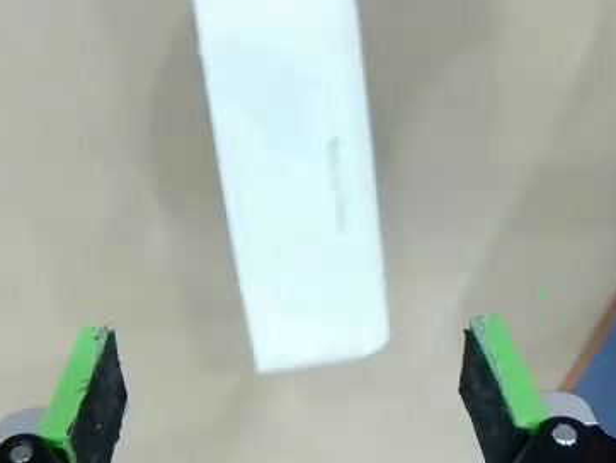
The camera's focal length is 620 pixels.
Depth of pixel (259,7) from the viewer? Approximately 16.8 centimeters.
Let me know the depth of pixel (489,46). Approximately 25.3 centimeters.
Less than 50 centimeters between the lens and pixel (283,290)? Answer yes or no. Yes.
depth from camera for pixel (257,222) Approximately 18.9 centimeters.
What's the 3D distance pixel (257,222) to pixel (615,377)? Approximately 21.8 centimeters.
Tell which is farther away: pixel (223,74) or pixel (382,405). Pixel (382,405).
How far does pixel (615,377) lie from the point of view of this shot? Approximately 29.0 centimeters.
Estimate, in the real 3D scene, the distance from pixel (223,74) to pixel (259,7). Approximately 2.2 centimeters.
